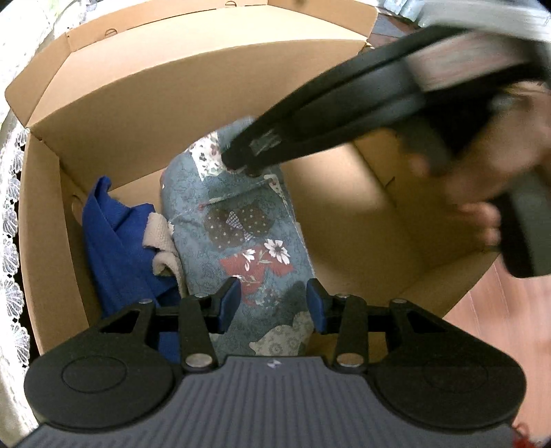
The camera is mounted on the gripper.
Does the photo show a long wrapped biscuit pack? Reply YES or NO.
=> NO
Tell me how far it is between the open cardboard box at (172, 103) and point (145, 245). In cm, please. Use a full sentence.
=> The vector from the open cardboard box at (172, 103) to point (145, 245) has a length of 10.9 cm.
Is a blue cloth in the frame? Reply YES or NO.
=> YES
